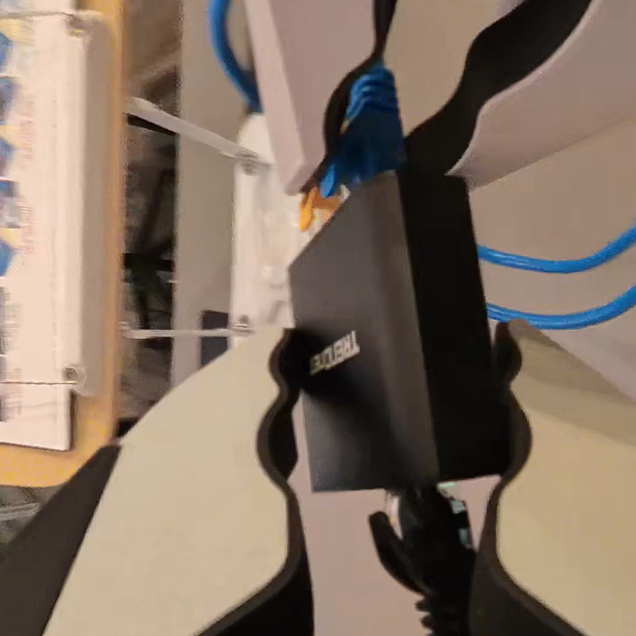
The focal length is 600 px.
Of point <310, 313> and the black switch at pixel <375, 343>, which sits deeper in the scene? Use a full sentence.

For point <310, 313> versus the black switch at pixel <375, 343>, the deeper object is point <310, 313>.

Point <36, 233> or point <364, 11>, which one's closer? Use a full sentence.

Out of point <364, 11> and point <36, 233>, closest to the camera is point <364, 11>.

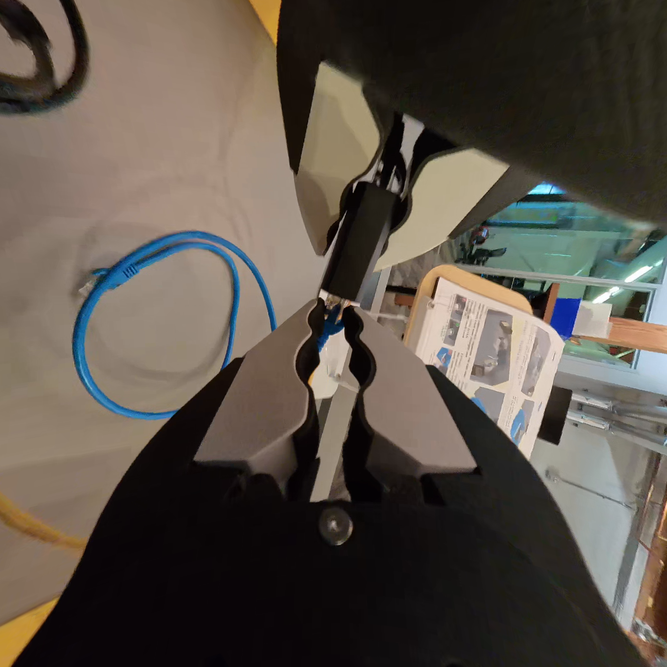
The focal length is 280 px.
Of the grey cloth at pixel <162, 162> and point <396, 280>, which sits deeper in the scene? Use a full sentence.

For the grey cloth at pixel <162, 162> versus point <396, 280>, the deeper object is point <396, 280>.

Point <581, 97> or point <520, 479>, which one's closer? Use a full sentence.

Out of point <520, 479> and point <581, 97>, closest to the camera is point <581, 97>.

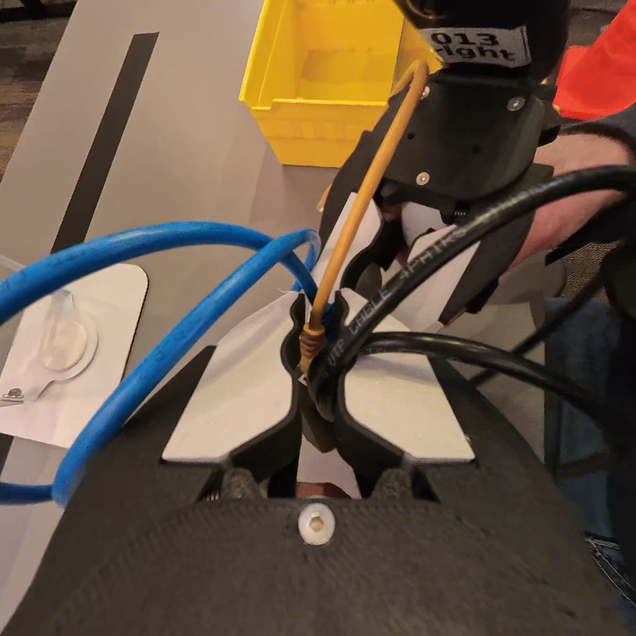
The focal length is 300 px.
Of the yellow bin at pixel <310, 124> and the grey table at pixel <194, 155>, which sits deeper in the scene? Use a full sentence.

For the yellow bin at pixel <310, 124> versus the grey table at pixel <194, 155>, the deeper object is the grey table.

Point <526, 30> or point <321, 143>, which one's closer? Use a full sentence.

Out of point <321, 143> and point <526, 30>, closest to the camera is point <526, 30>.

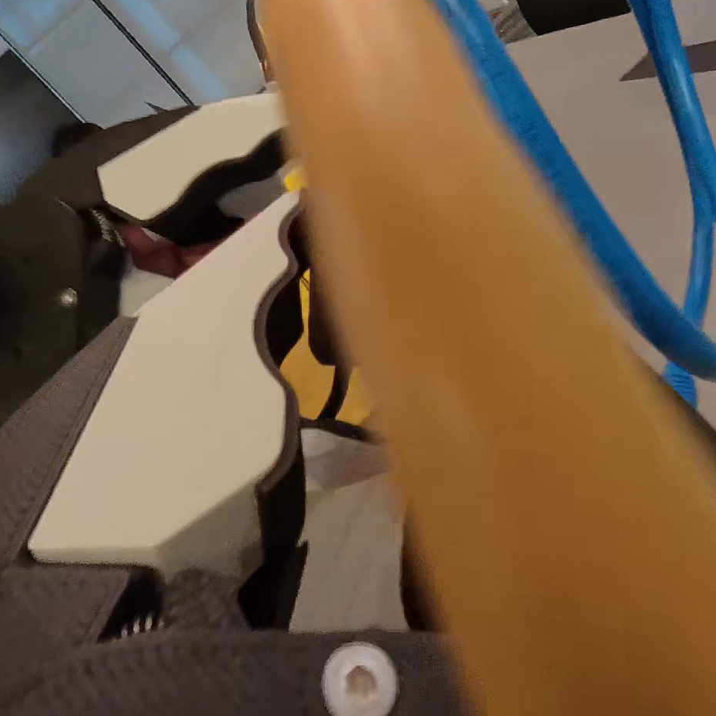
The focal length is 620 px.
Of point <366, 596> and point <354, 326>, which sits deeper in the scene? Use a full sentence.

For point <366, 596> versus point <354, 326>, the deeper object is point <366, 596>.

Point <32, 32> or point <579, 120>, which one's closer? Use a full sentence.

Out of point <579, 120> and point <32, 32>, closest to the camera is point <579, 120>.

